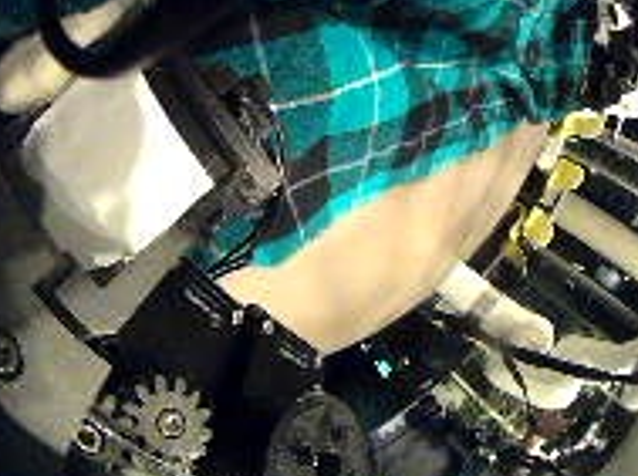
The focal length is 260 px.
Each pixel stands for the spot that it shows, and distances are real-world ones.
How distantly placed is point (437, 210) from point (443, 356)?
455 mm

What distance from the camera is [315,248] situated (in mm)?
196

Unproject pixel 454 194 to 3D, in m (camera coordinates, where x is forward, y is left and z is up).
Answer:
(0.269, -0.154, 0.042)

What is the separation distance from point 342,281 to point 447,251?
0.215m

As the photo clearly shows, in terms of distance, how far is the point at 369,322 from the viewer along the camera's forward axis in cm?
38.0

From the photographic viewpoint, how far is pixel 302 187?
0.384 feet

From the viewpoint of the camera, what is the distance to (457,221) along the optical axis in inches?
12.79

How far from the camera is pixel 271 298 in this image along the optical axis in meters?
0.212

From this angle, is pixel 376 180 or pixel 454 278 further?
pixel 454 278

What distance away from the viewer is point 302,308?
0.248 meters

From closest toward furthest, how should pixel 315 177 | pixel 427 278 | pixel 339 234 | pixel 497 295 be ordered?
pixel 315 177 → pixel 339 234 → pixel 427 278 → pixel 497 295

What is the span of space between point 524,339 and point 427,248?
38.7 cm

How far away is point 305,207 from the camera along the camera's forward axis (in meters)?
0.129

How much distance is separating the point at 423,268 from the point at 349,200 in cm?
25.5

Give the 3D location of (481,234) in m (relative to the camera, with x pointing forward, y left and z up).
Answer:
(0.452, -0.311, -0.011)

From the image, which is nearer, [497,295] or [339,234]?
[339,234]

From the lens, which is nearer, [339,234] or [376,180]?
[376,180]

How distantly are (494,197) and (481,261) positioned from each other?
3.879m

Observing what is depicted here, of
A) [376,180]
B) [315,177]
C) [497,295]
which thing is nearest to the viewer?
[315,177]

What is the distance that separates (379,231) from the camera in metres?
0.228

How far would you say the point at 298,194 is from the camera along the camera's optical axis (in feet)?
0.391

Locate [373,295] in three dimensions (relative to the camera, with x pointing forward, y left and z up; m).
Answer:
(0.317, -0.064, -0.072)
